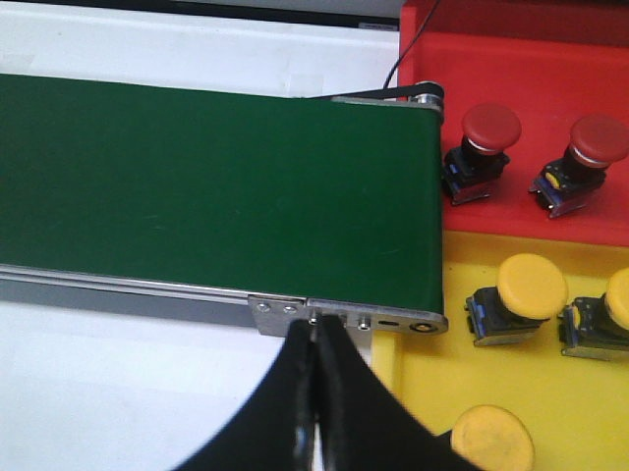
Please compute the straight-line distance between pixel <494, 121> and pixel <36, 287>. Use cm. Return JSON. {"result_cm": 34.5}
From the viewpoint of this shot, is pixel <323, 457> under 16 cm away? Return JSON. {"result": true}
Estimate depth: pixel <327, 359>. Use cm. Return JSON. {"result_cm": 9.1}
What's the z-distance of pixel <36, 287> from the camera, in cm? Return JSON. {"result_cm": 35.7}
